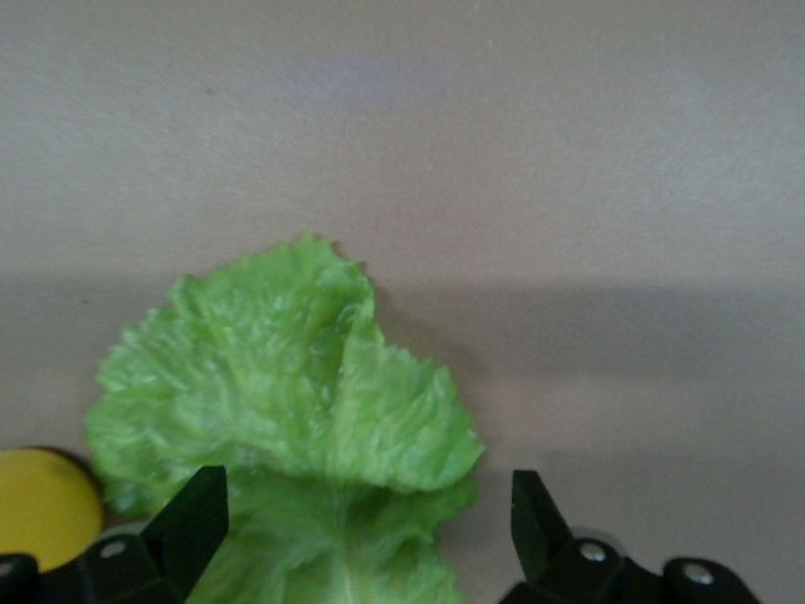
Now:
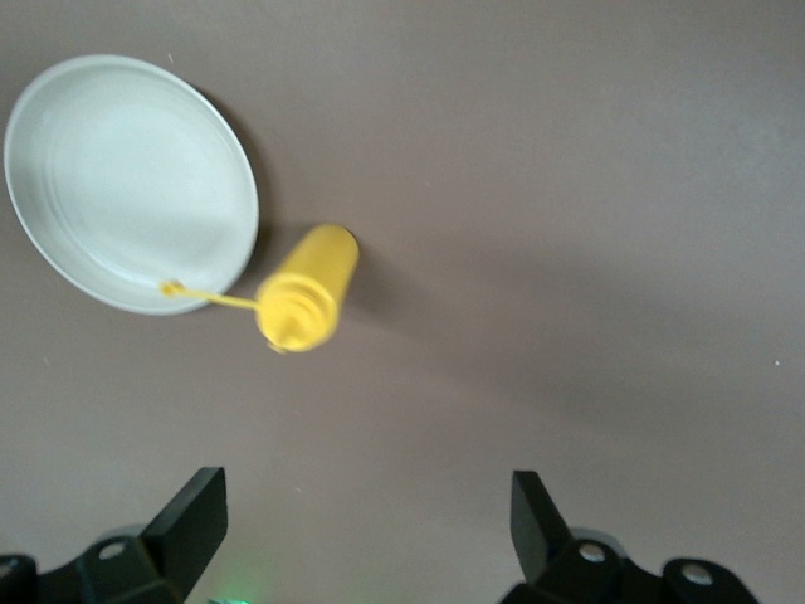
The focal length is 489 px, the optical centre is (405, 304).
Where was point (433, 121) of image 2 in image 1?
[164, 129]
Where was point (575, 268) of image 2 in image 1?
[645, 372]
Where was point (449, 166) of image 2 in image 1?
[242, 223]
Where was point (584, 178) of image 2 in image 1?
[583, 147]
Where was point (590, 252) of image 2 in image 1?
[668, 321]
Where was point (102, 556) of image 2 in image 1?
on the gripper
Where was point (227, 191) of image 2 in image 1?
out of view
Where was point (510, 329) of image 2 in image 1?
hidden
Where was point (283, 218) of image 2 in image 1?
out of view
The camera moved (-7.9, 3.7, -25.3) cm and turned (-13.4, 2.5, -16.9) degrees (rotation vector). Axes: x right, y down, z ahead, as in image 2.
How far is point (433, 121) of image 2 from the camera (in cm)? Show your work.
Match in image 1: (164, 129)
Lens distortion: small
Corrected for the turn = (164, 129) rotated by (13.4, -2.5, 16.9) degrees = (191, -100)
Shift in x = 191 - 433 = -242 px
Pixels from centre = 191 - 405 = -214 px
Depth = (focal length * move right - pixels from centre * move ahead) / shift = (489 * (-7.9) - (-214) * (-25.3)) / (-242) = (-3863.1 - 5414.2) / (-242) = -9277.3 / (-242) = 38.3 cm
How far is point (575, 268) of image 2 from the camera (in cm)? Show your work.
Match in image 1: (645, 372)
Lens distortion: small
Corrected for the turn = (645, 372) rotated by (13.4, -2.5, 16.9) degrees = (602, 320)
Shift in y = 320 - 268 = 52 px
Pixels from centre = 320 - 304 = 16 px
Depth = (focal length * move down - pixels from centre * move ahead) / shift = (489 * 3.7 - 16 * (-25.3)) / 52 = (1809.3 - (-404.8)) / 52 = 2214.1 / 52 = 42.6 cm
